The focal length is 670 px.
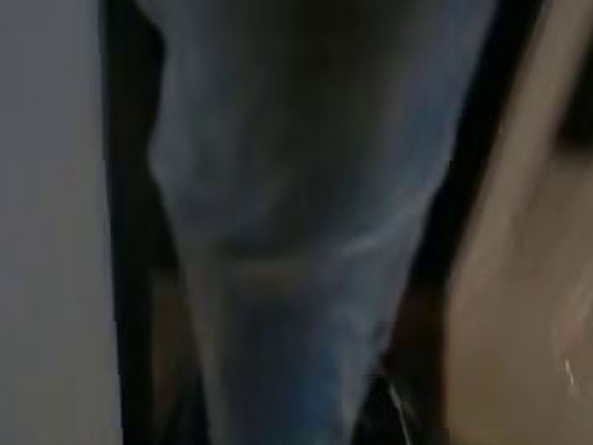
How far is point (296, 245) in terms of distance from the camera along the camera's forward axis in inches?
2.36

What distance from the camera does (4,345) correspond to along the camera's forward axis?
0.345 metres

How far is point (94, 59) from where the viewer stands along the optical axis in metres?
0.330

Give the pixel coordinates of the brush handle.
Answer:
[279, 360]

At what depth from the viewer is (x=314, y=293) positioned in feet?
0.203

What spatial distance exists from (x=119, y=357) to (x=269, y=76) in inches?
14.87

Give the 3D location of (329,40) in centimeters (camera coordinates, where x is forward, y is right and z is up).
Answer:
(5.5, 0.2, 1.4)

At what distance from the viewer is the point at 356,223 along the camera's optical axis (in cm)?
6.3

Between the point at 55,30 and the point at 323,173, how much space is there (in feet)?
0.938

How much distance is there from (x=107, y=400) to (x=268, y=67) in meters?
0.433

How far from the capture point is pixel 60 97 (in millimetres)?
323

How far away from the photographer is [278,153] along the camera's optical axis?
0.058 meters

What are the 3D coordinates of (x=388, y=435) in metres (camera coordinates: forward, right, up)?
(0.076, 0.011, -0.025)

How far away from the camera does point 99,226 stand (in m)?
0.376

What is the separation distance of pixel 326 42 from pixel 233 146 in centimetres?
1.2
